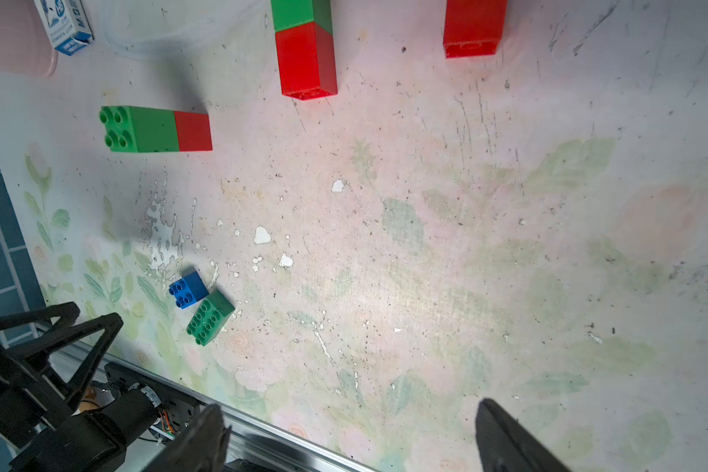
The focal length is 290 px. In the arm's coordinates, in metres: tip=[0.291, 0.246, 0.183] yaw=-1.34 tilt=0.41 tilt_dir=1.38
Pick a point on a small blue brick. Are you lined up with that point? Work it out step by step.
Small blue brick: pixel (189, 291)
Where the gripper would land: (420, 252)
Offset right in the image ≈ -0.259 m
Offset up in the image ≈ -0.073 m
Image right, in the arm's axes = (cos(yaw), sin(yaw)) = (cos(-1.34), sin(-1.34)) = (0.229, -0.973)
Image up, in the arm's axes = (-sin(yaw), cos(yaw)) = (0.973, 0.229)
Move = offset right × image right + offset up × image up = -0.259 × (0.229, -0.973) + (-0.073) × (0.973, 0.229) = (-0.130, 0.235) m
Target = tip + move = (0.291, 0.246) + (-0.130, 0.235) = (0.161, 0.481) m
Length of the move = √((-0.130)² + 0.235²) = 0.269 m
Lined up (within 0.02 m)? 0.269 ≥ 0.02, so no
